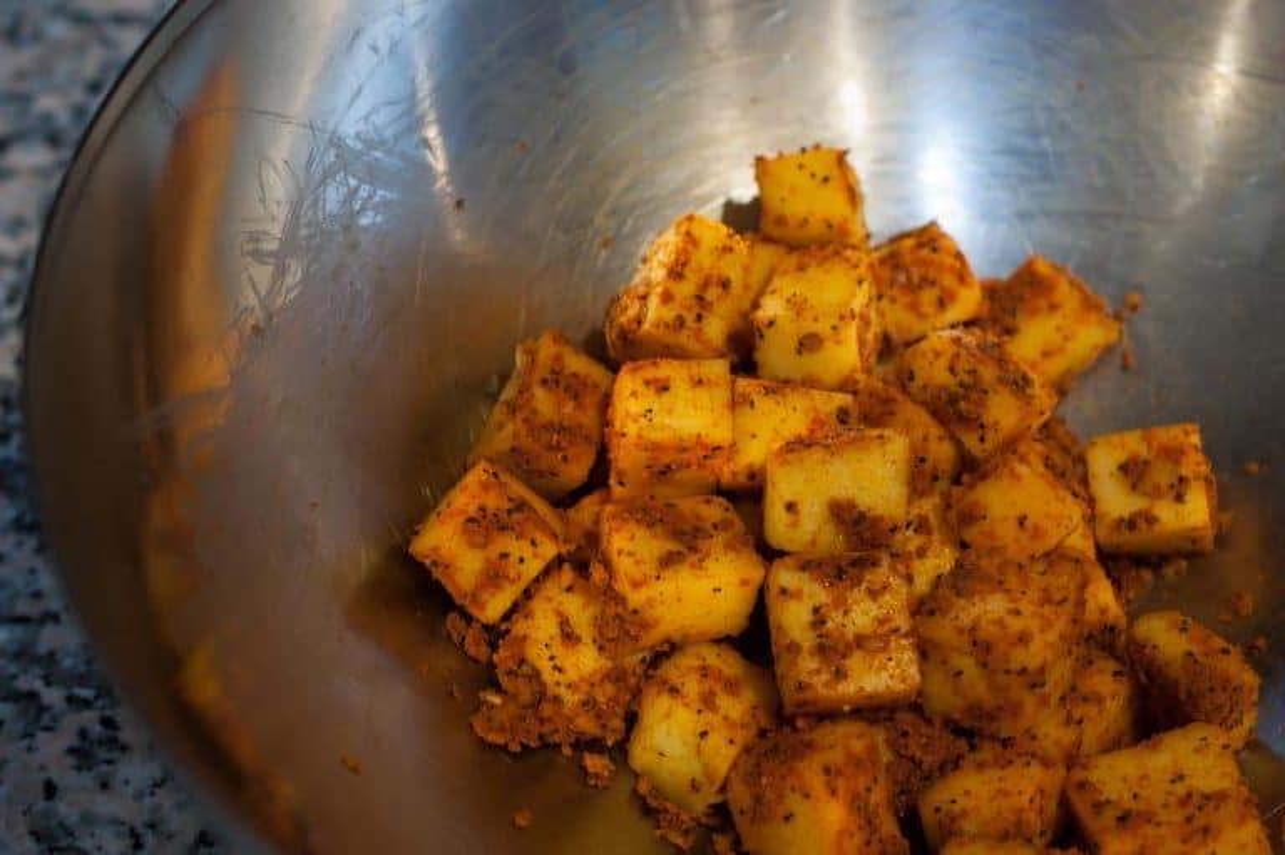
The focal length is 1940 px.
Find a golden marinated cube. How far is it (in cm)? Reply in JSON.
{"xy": [1001, 643], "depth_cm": 26.7}
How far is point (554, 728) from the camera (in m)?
0.28
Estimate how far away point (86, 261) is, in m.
0.26
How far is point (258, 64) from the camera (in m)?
0.28
